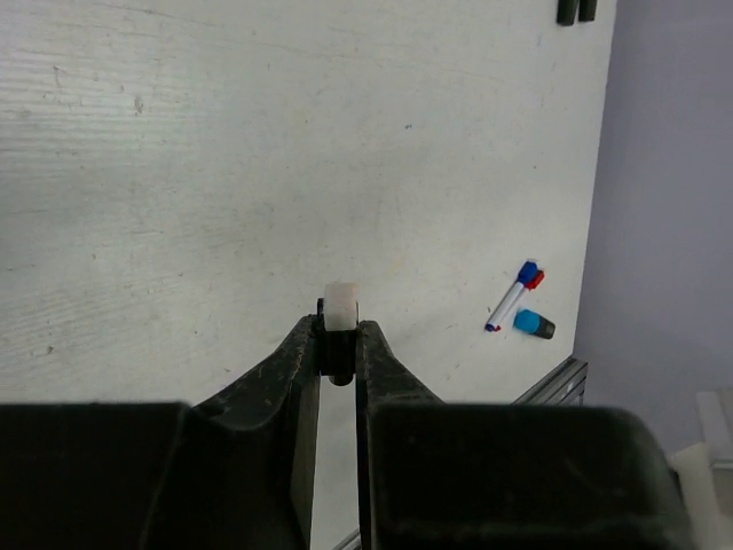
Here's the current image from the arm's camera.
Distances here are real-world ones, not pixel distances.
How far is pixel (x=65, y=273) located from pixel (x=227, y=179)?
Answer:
Estimated: 91 mm.
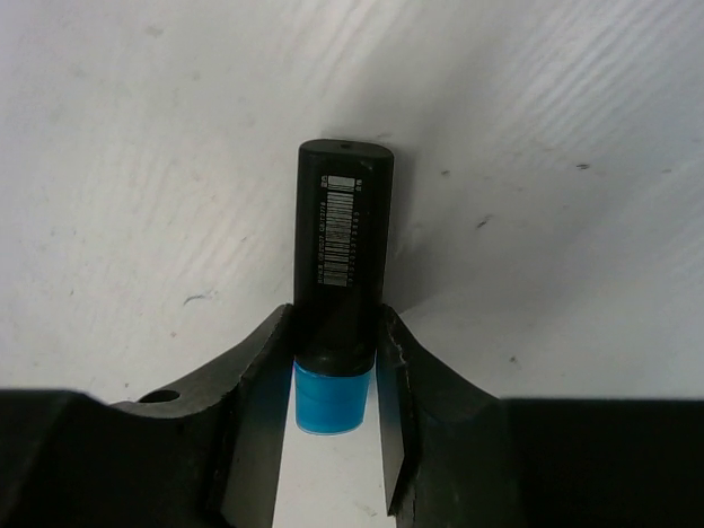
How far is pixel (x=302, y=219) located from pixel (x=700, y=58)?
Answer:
Estimated: 97 mm.
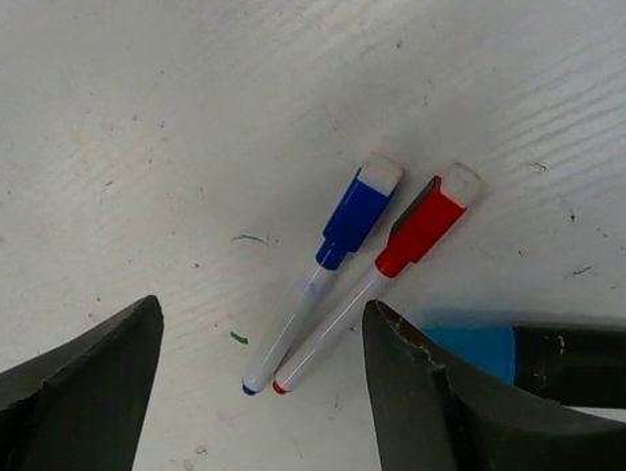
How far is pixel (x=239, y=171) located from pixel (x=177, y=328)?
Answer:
Estimated: 77 mm.
